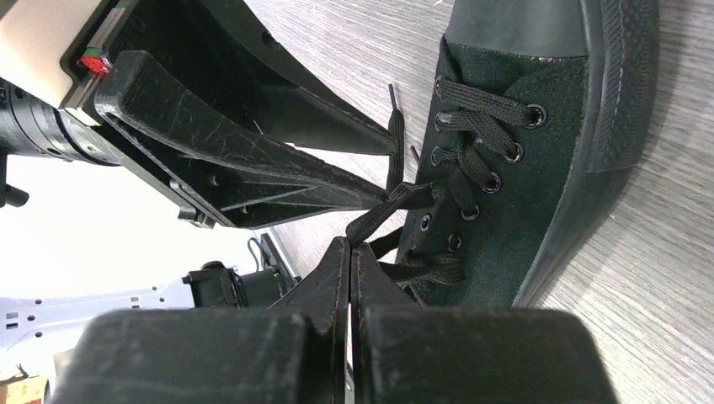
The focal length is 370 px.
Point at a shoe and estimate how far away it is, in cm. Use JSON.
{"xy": [544, 97], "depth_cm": 12.9}
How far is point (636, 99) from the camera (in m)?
0.12
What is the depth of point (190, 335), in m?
0.03
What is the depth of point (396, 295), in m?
0.09
